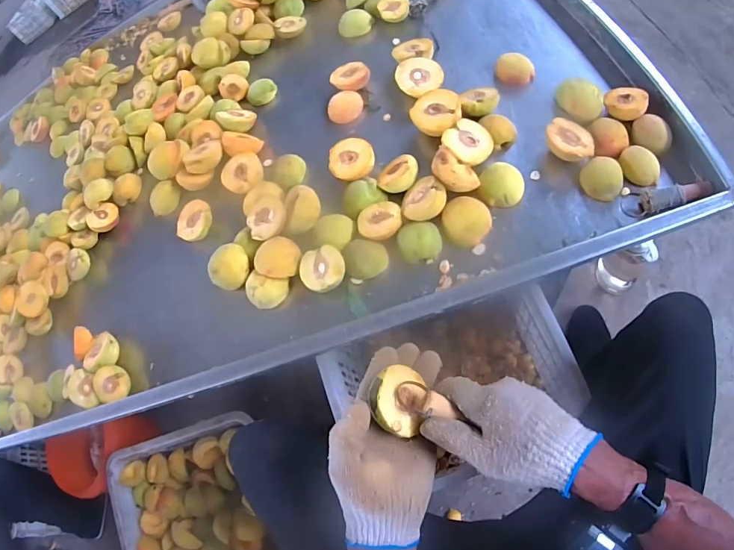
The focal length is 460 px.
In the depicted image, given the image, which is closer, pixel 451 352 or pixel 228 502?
pixel 228 502

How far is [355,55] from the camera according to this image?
773mm

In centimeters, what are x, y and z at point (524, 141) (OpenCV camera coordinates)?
(22.5, -19.4, 61.7)

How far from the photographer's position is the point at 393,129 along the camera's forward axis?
67.5 cm

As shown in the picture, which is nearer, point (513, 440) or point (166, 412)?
point (513, 440)

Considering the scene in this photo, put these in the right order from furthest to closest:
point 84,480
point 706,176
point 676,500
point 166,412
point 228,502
point 166,412
point 84,480
point 228,502
point 706,176
point 676,500

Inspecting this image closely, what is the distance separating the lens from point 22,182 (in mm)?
989

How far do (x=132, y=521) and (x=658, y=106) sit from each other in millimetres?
1175

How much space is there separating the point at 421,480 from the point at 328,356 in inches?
14.89

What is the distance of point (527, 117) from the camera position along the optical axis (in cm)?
63.3

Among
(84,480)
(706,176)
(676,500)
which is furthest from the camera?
(84,480)

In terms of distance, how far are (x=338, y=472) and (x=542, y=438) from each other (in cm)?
17.0

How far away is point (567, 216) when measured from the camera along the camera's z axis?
1.813 ft

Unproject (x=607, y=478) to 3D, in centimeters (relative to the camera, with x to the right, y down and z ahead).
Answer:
(19.4, 15.8, 30.4)

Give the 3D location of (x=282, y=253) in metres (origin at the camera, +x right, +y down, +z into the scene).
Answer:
(-0.111, -0.029, 0.603)

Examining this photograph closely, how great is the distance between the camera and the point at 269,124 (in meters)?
0.770

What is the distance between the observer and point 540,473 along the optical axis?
324 millimetres

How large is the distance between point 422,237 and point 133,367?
0.495 m

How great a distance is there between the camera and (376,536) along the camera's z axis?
1.141ft

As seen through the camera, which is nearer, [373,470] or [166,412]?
[373,470]

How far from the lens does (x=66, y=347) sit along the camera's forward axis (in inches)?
28.44

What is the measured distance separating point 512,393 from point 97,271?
0.760 meters

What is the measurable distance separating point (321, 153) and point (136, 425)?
0.753 m
